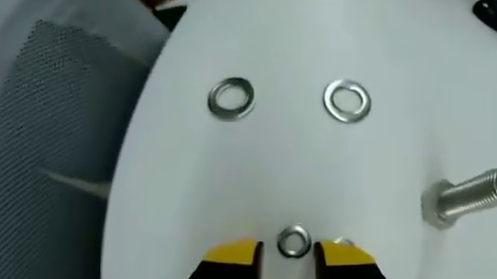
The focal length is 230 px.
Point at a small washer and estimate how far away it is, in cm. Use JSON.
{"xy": [294, 242], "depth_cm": 12.3}
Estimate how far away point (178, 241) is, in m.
0.124
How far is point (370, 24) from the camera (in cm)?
19.7
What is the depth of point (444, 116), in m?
0.154
